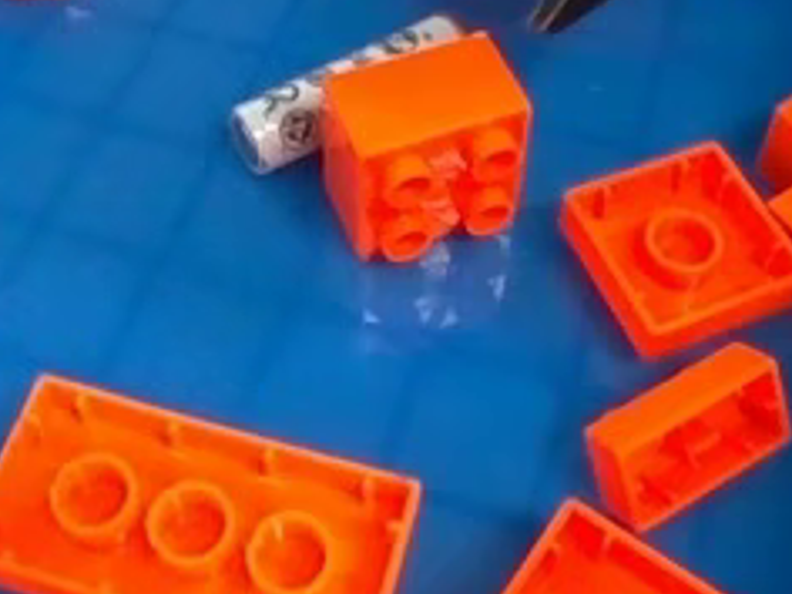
the small orange brick at (x=424, y=145) real width = 3.4 cm
the small orange brick at (x=424, y=145) camera distance = 20.5 cm
